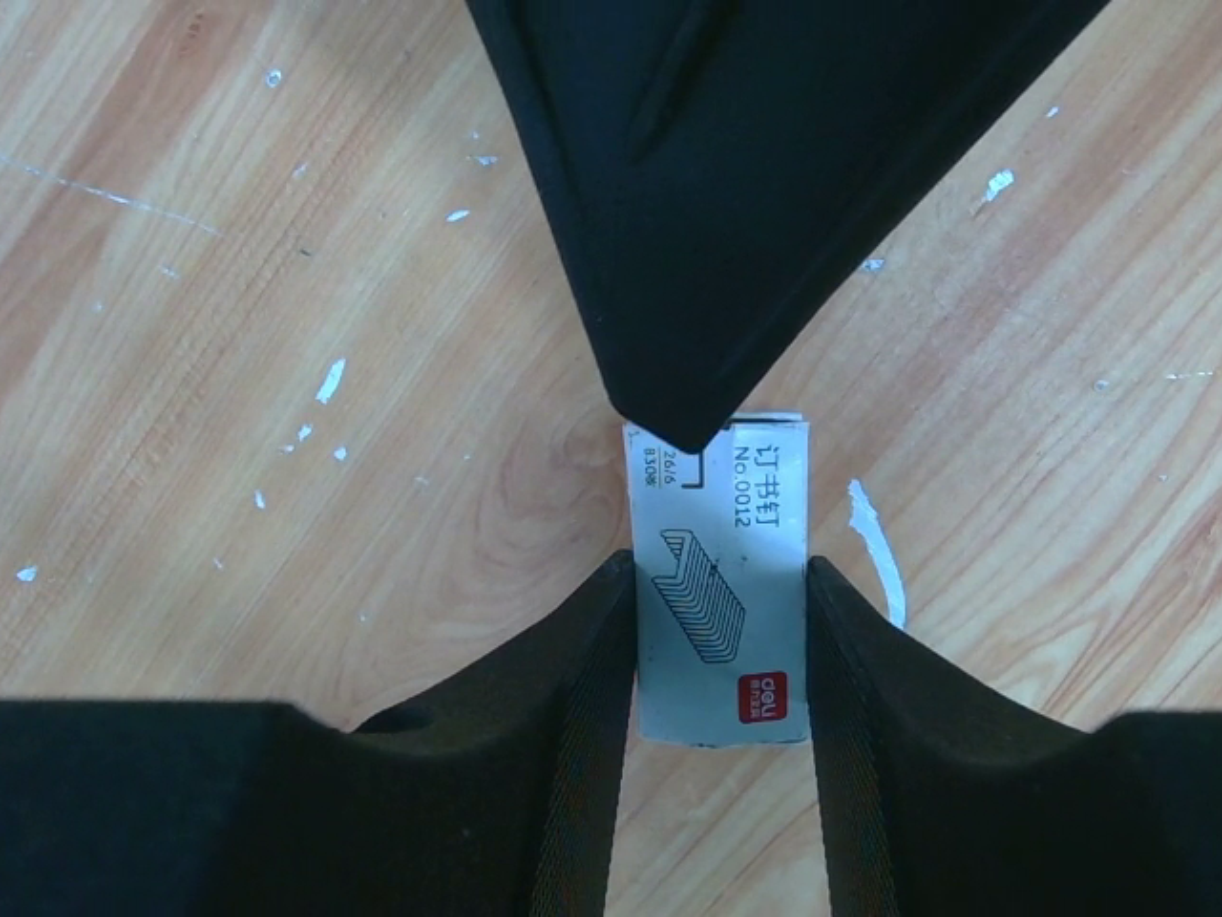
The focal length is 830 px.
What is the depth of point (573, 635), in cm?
10.2
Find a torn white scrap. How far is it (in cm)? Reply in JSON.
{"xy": [862, 516], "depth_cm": 15.2}
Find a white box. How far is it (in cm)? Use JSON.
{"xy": [716, 501], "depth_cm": 13.5}
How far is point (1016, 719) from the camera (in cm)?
7.7
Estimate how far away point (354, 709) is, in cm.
15.7
